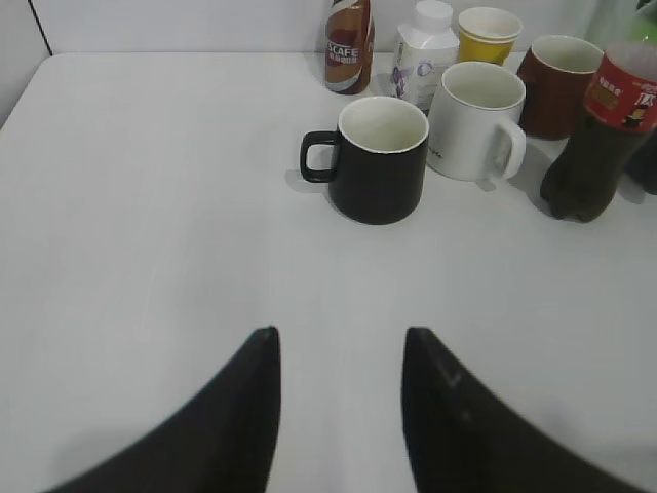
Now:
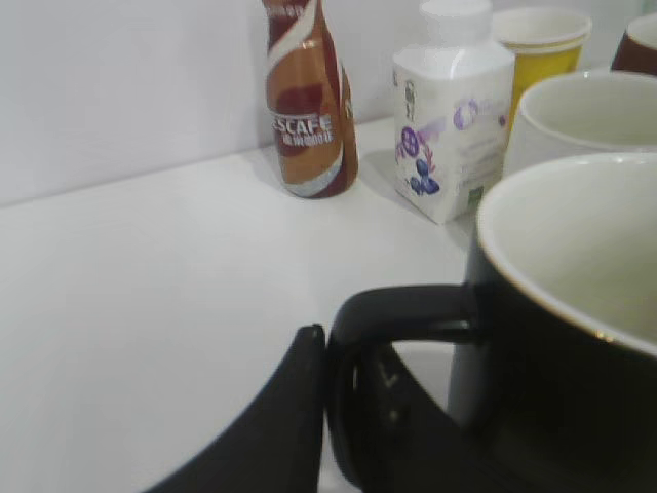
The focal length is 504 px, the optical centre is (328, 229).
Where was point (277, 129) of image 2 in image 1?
[328, 49]
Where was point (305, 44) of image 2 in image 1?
[353, 7]
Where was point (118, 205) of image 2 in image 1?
[228, 69]
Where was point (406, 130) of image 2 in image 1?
[395, 68]
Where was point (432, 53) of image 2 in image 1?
[415, 32]
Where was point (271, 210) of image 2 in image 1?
[313, 94]
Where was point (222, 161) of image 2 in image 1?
[291, 56]
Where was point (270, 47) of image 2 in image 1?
[334, 3]
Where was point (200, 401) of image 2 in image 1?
[263, 171]
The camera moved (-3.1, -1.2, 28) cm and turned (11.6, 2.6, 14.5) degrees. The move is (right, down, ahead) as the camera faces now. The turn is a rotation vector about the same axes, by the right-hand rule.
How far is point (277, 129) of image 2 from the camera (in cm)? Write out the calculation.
Match in image 1: (328, 49)
Lens distortion: small
With the camera's turn undone = (328, 49) rotated by (-11.6, -2.6, -14.5) degrees = (275, 165)
Parallax in y = 165 − 129 = 36 px
Pixels from centre = 165 − 229 = -64 px
Depth = (focal length × move down − pixels from centre × move ahead) / parallax = (504 × (-1.2) − (-64) × 28) / 36 = (-604.8 − (-1792)) / 36 = 1187.2 / 36 = 33.0 cm
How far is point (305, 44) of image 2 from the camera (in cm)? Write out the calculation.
Match in image 1: (353, 7)
Lens distortion: small
With the camera's turn undone = (353, 7) rotated by (-11.6, -2.6, -14.5) degrees = (289, 123)
Parallax in y = 123 − 44 = 79 px
Pixels from centre = 123 − 229 = -106 px
Depth = (focal length × move down − pixels from centre × move ahead) / parallax = (504 × (-1.2) − (-106) × 28) / 79 = (-604.8 − (-2968)) / 79 = 2363.2 / 79 = 29.9 cm
